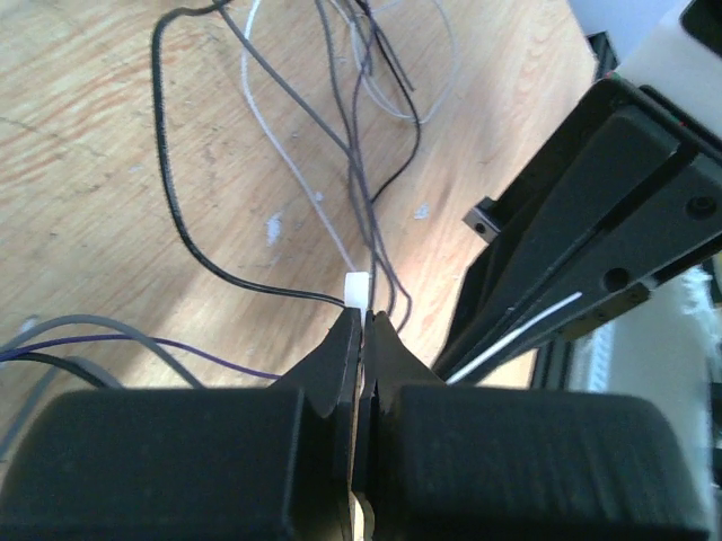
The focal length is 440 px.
The camera is separated from the spot at (x=392, y=175) by 11.1 inches.
Measured in 3D, the distance from the spot at (x=602, y=143) to the spot at (x=211, y=24) is 7.2 inches.
The range from the camera to the spot at (x=182, y=244) is 7.4 inches.
The depth at the spot at (x=293, y=33) is 9.6 inches.
Taking depth into account, the spot at (x=112, y=358) and the spot at (x=182, y=244) are 2.1 inches apart.
The range from the camera to the spot at (x=602, y=143) is 5.6 inches.
